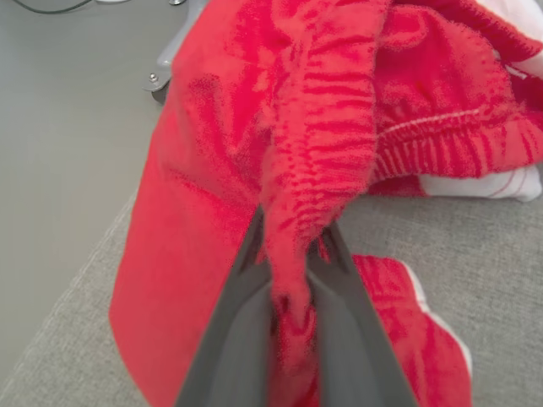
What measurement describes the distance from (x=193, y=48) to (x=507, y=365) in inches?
5.06

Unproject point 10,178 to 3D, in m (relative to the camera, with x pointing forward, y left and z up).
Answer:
(0.740, 0.453, 0.044)

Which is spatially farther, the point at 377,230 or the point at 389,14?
the point at 377,230

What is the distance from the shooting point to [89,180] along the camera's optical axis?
0.71 meters

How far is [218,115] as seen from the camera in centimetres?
10.7

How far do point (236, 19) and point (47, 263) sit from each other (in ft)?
2.08

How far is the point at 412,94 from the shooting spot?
0.10 metres

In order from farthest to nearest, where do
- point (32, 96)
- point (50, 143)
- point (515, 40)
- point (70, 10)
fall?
point (70, 10)
point (32, 96)
point (50, 143)
point (515, 40)

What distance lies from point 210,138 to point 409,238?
79mm

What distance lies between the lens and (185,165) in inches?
4.68

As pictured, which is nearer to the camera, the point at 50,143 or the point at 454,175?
the point at 454,175

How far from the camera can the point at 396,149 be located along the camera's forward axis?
4.32 inches

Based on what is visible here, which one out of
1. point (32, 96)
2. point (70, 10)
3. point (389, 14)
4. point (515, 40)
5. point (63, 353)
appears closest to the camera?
point (389, 14)

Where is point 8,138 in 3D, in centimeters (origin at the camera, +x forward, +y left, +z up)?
(79.6, 49.4, 12.4)

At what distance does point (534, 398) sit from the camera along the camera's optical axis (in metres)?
0.11

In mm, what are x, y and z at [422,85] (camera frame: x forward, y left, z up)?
(105, -40, 31)

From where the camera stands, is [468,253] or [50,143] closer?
[468,253]

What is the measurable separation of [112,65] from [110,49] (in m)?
0.06

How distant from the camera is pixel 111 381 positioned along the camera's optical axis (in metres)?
0.15

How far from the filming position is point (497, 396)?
0.373 feet

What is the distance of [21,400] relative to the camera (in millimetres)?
162

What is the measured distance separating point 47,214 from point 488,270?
70.1 cm

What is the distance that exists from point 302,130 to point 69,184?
0.71 metres
